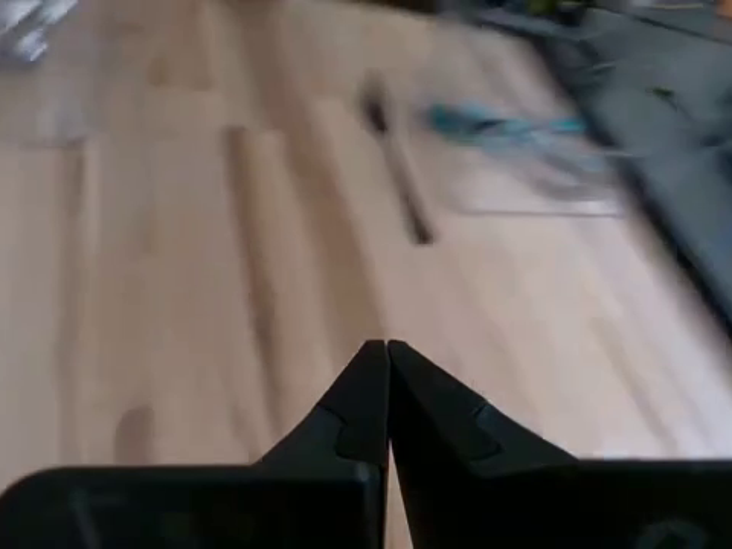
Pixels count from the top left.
From the camera's point of view, is point column 282, row 116 or point column 453, row 32 farther away?

Farther: point column 453, row 32

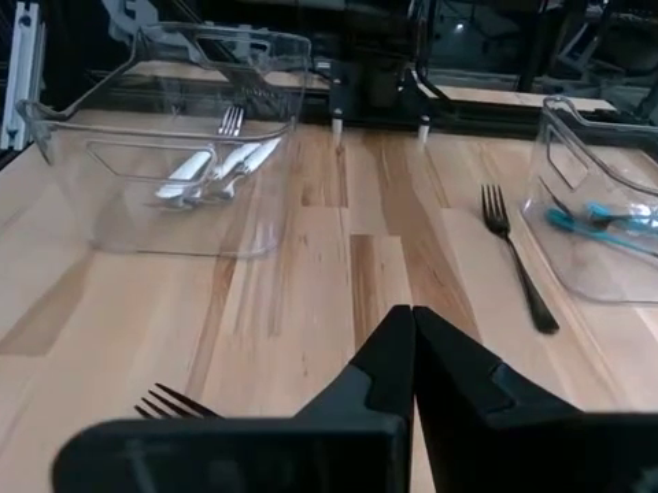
From the camera's point of view, is point column 509, row 145 or point column 570, row 267 farther away?

Farther: point column 509, row 145

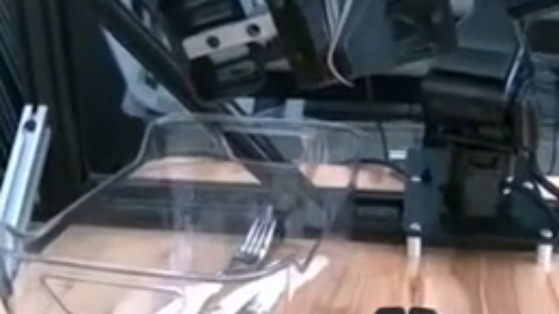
From the camera's point of view, is point column 366, row 235 or point column 355, row 300 farther away?

Farther: point column 366, row 235

